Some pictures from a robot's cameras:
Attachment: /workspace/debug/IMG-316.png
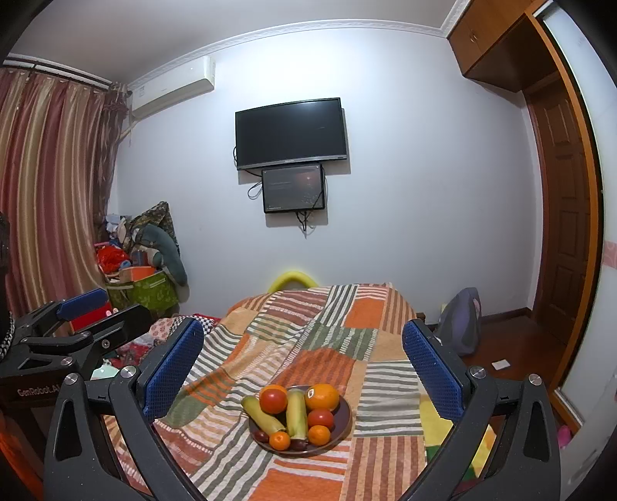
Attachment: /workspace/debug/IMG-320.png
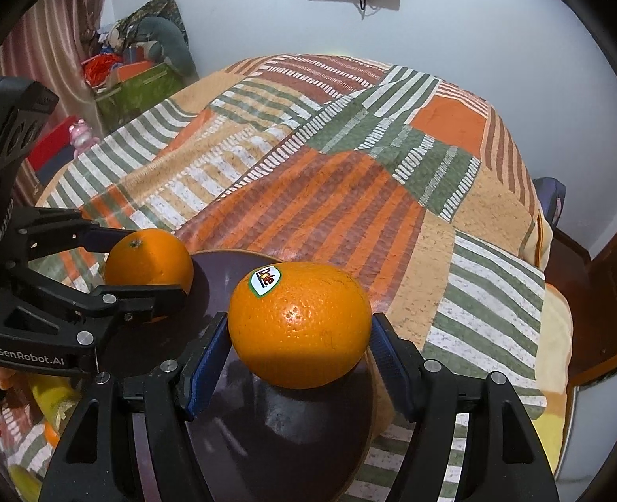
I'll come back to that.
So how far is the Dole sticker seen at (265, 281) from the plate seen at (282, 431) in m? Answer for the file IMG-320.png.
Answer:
0.09
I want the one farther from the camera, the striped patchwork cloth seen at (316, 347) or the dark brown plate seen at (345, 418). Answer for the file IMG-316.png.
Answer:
striped patchwork cloth
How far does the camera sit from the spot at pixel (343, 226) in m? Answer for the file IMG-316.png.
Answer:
1.52
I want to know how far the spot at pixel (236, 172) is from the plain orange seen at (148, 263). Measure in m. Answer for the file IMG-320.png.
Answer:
0.15
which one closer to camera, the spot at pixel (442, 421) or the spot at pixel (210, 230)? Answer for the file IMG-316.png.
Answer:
spot at pixel (442, 421)
